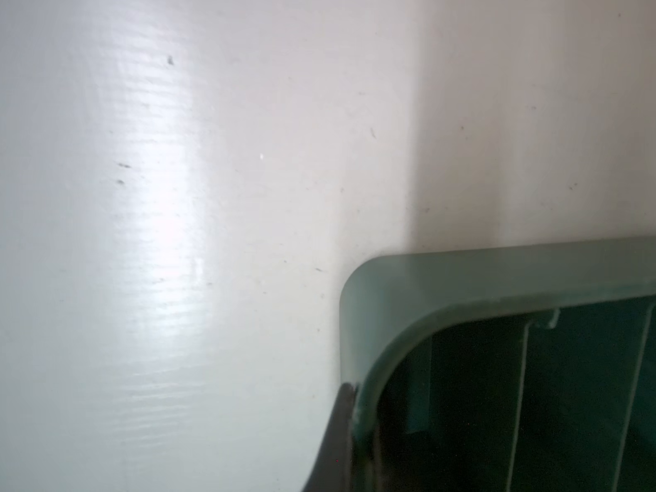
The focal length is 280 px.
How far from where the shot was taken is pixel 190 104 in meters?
0.13

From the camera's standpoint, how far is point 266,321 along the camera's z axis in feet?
0.50

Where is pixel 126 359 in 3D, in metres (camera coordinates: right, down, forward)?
(-0.095, 0.051, 0.148)

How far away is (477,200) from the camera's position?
0.497 ft

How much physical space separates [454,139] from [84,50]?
0.17m

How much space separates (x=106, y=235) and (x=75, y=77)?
0.196 feet

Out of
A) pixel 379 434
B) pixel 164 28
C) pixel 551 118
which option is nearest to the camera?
pixel 379 434

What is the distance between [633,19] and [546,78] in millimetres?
68

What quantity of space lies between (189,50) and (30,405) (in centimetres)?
16.6

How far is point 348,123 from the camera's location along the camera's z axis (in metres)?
0.14

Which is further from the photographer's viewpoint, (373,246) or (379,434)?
(373,246)

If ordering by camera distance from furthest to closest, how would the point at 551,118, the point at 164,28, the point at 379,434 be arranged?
the point at 551,118 > the point at 164,28 > the point at 379,434

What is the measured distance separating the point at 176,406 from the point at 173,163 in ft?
0.38

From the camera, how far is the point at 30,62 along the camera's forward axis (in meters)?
0.12

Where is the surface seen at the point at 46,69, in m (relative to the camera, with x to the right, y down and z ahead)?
(-0.108, -0.065, 0.122)

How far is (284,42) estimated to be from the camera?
0.13 meters

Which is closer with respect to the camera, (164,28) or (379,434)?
(379,434)

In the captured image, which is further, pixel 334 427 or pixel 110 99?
pixel 110 99

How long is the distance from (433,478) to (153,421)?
15.0 centimetres

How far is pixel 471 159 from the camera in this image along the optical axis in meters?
0.15

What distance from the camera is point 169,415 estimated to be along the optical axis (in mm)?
156

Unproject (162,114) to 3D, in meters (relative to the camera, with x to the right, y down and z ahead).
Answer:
(-0.070, -0.053, 0.128)

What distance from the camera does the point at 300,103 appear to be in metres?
0.13
